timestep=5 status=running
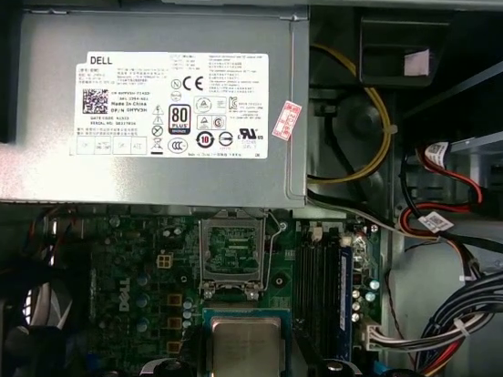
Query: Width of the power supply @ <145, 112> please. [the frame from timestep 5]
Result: 7.9 cm
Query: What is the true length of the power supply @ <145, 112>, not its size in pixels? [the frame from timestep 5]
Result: 11.5 cm
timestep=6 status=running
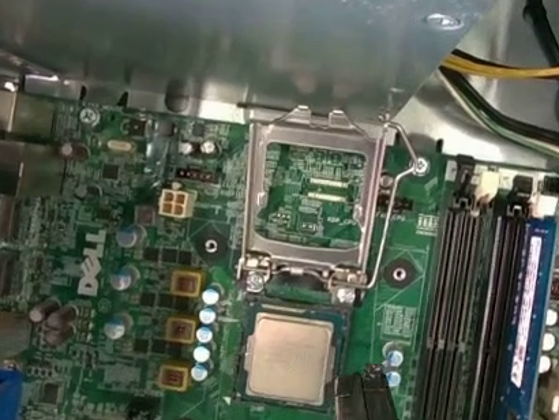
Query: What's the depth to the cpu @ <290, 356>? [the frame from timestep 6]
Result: 20.9 cm
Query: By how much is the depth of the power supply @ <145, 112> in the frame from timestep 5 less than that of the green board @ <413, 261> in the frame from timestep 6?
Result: 7.1 cm
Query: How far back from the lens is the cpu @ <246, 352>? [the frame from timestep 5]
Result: 15.3 cm
